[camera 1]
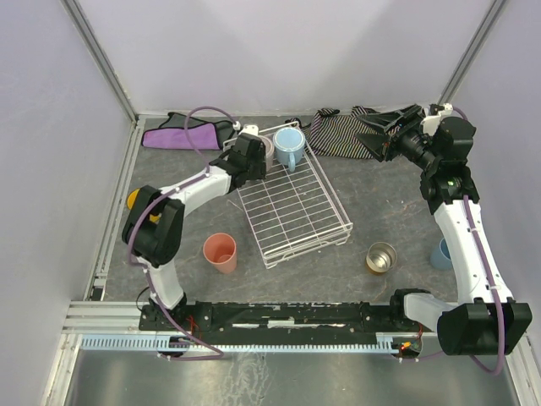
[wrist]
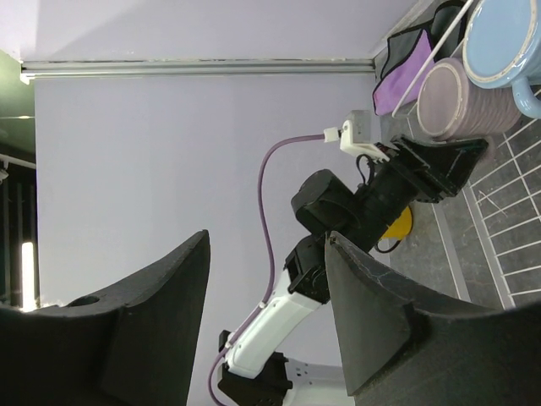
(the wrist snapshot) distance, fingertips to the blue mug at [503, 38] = 32.8cm.
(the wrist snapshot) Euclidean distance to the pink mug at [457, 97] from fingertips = 34.9cm.
